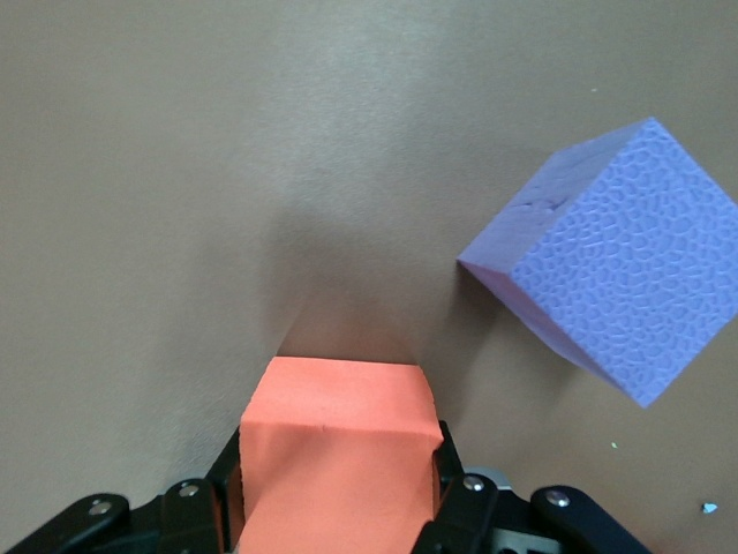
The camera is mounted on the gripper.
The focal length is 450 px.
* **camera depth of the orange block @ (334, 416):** 13.5 cm
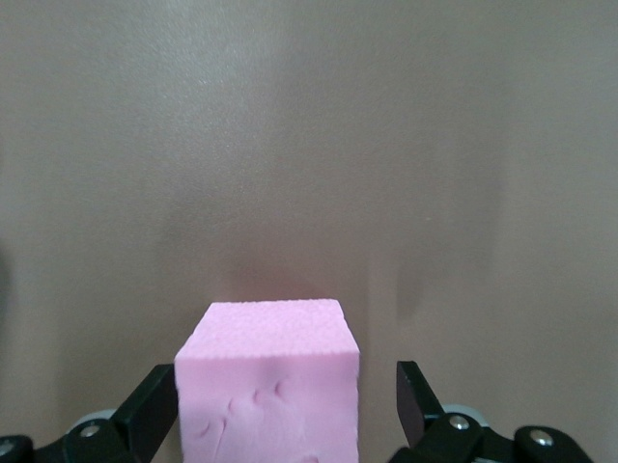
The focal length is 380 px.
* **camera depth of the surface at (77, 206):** 16.7 cm
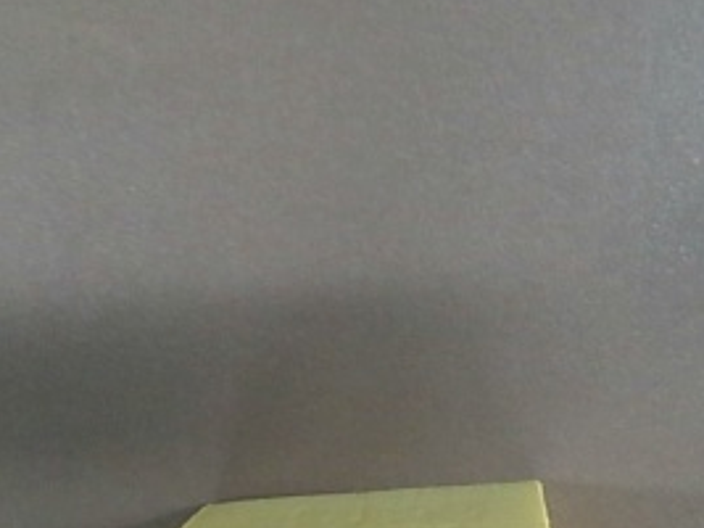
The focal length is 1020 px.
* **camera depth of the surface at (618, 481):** 17.9 cm
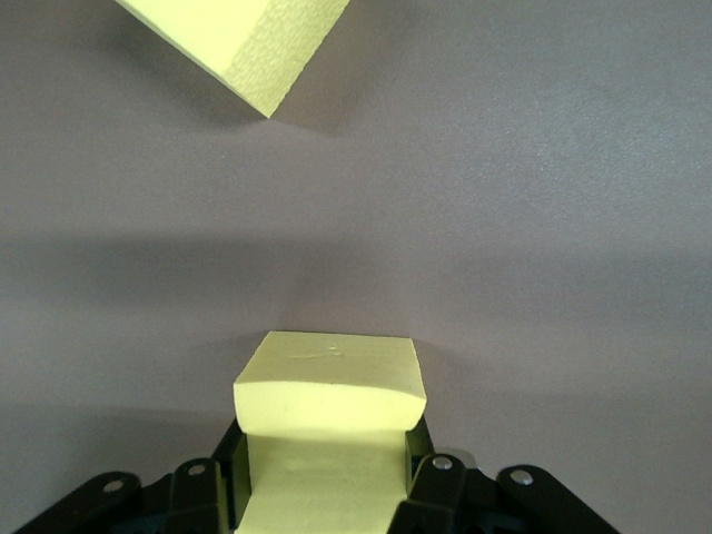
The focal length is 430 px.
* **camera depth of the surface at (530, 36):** 17.1 cm
